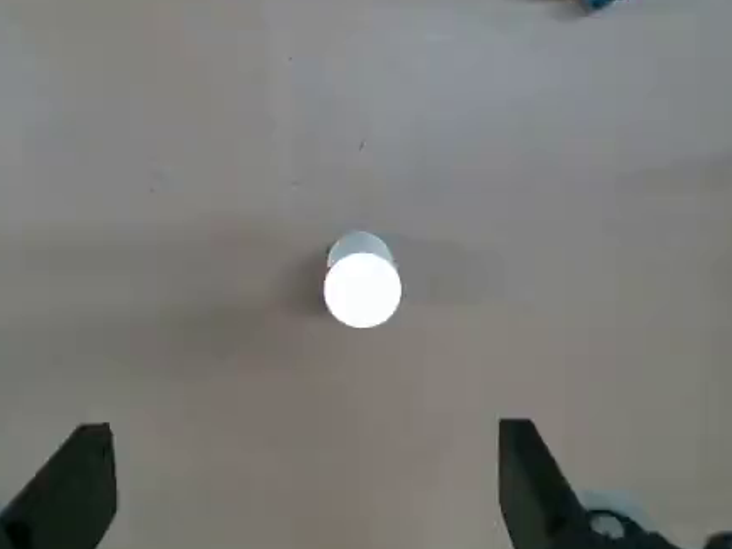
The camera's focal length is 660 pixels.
What's the minimum gripper opening that fits around the white lid at (363, 286) (millimeters)? Number only. 54
Camera distance of the white lid at (363, 286) (millimeters)? Number only. 466
